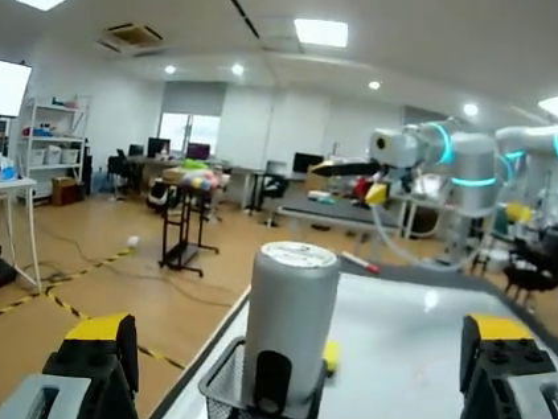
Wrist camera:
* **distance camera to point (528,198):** 3.6 m
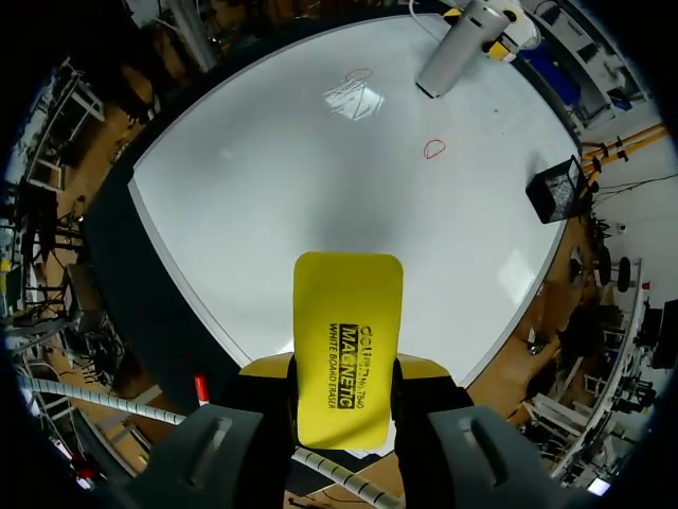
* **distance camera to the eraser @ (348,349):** 0.1 m
